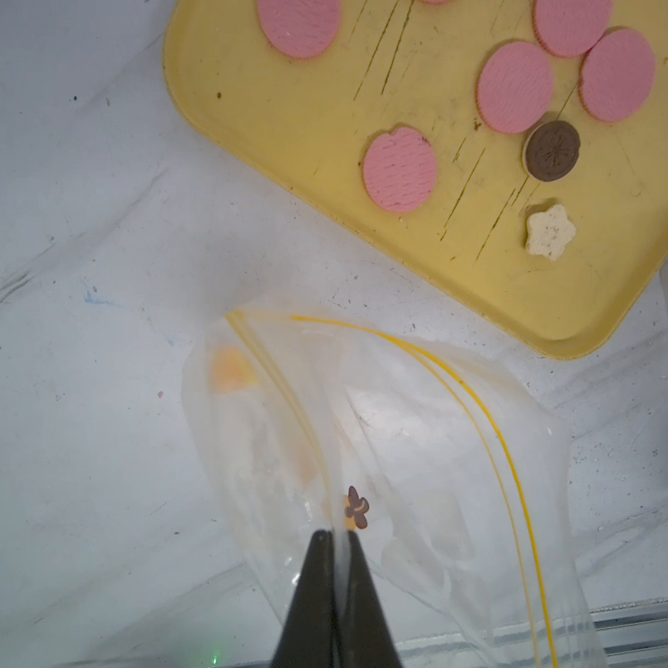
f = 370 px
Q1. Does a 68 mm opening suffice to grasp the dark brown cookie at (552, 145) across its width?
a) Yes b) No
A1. a) Yes

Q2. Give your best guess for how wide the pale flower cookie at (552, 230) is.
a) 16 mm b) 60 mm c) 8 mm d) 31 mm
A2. d) 31 mm

